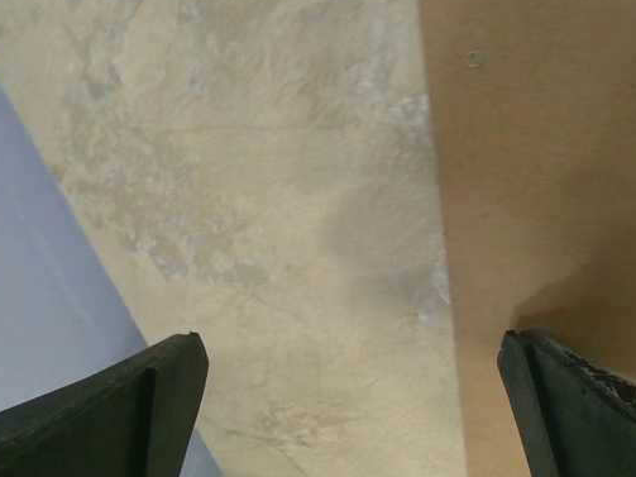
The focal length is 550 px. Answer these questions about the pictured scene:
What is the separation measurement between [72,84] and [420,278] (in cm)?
16.6

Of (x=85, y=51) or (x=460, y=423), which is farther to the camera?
(x=85, y=51)

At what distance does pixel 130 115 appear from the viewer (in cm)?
22.0

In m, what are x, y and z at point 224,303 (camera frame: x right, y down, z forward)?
(-0.039, 0.028, 0.239)

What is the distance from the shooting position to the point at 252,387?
10.17 inches

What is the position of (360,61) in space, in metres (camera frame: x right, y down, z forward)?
(0.012, -0.047, 0.144)

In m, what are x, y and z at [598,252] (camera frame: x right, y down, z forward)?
(0.067, 0.003, 0.122)

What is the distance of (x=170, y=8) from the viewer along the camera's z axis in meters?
0.181

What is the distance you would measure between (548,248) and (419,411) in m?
0.090

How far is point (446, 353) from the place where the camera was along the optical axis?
0.564 ft

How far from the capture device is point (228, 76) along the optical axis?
0.582ft

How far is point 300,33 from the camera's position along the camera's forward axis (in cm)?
15.3

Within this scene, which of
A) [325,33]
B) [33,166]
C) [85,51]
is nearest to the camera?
[325,33]

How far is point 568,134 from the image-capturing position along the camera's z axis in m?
0.115

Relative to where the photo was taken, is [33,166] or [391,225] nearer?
[391,225]

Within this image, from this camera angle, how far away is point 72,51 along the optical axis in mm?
224

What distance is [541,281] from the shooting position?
135 mm

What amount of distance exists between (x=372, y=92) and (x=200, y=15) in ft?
0.211

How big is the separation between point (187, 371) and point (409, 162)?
3.12 inches

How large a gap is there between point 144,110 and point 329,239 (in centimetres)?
8.9

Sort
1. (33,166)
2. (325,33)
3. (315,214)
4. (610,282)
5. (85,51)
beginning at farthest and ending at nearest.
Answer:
1. (33,166)
2. (85,51)
3. (315,214)
4. (325,33)
5. (610,282)

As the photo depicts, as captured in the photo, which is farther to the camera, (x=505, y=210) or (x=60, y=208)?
(x=60, y=208)

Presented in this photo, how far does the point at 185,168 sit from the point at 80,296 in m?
0.158
